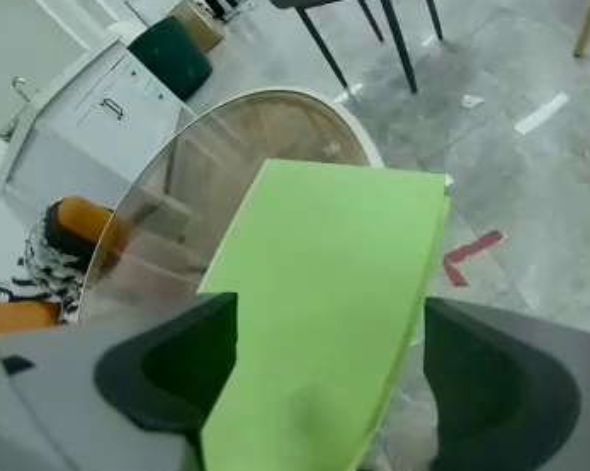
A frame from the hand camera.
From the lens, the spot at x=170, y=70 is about 175.6 cm away.
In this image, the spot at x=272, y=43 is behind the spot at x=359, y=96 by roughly 75.9 cm.
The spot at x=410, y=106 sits 71.4 cm from the camera.
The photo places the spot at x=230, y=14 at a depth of 311.7 cm.
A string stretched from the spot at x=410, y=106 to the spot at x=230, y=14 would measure 410.6 cm.
